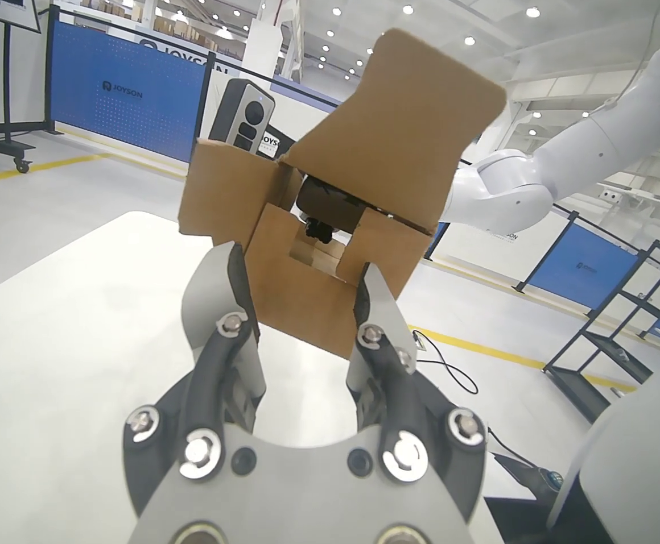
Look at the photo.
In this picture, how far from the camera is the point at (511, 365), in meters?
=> 1.95 m
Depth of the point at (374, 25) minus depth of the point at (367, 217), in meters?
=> 4.29 m
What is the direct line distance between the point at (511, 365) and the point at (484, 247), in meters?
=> 1.95 m
